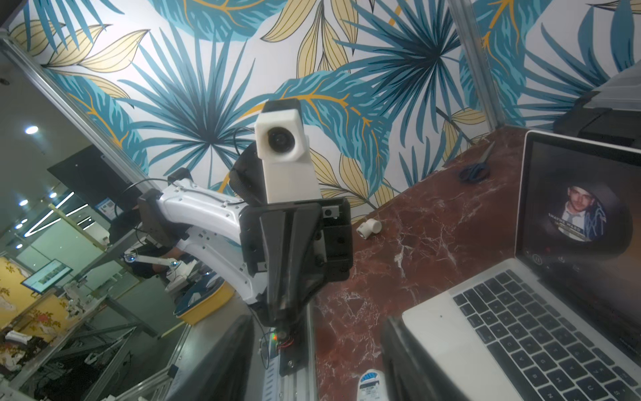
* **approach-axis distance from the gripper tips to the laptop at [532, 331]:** 13.5 centimeters
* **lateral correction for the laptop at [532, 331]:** right
